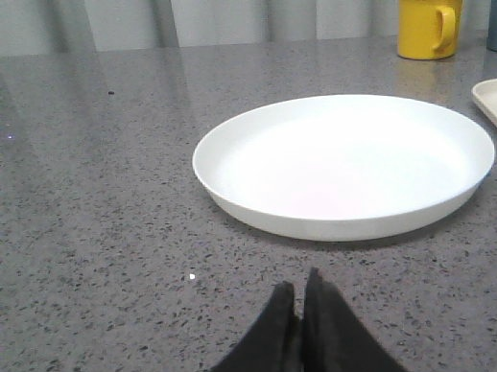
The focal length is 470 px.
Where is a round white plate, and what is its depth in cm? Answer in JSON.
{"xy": [344, 163], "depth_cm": 31.8}
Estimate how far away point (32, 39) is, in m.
0.671
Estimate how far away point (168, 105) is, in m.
0.453
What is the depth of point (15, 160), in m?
0.355
